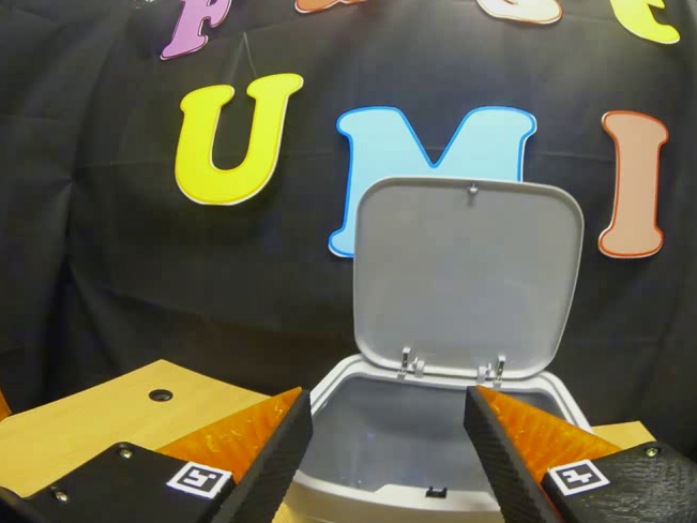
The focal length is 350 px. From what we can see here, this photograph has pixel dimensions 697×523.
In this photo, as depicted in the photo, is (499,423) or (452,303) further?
(452,303)

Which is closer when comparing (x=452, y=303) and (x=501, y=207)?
(x=501, y=207)

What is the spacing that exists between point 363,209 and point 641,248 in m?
0.540

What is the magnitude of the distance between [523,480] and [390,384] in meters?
0.258

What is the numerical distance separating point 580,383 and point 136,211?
105.6 cm

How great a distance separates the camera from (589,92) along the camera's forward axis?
0.427m

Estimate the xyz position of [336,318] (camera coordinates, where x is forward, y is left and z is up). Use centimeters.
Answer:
(61.3, 2.3, -11.8)

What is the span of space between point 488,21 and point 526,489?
2.437ft

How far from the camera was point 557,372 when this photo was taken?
52.9 centimetres

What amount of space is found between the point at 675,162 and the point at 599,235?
25.4 cm

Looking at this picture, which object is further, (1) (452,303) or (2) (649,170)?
(2) (649,170)

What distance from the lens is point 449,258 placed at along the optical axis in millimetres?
271

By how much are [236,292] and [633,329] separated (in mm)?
789

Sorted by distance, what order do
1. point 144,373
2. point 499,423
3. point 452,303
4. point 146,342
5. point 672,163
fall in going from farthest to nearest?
1. point 146,342
2. point 144,373
3. point 672,163
4. point 452,303
5. point 499,423

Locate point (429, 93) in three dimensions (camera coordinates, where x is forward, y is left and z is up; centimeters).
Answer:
(51.1, -13.3, 32.6)

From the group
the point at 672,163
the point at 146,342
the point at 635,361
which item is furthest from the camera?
the point at 146,342

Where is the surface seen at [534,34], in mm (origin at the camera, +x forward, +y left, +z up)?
(439, -337, 488)

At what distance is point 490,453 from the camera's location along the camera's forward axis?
0.099 metres

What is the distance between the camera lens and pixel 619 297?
476mm

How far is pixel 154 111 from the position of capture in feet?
2.194

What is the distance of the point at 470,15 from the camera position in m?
0.469

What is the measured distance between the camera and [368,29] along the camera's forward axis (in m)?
0.527

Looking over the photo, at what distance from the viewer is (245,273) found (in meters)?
0.650
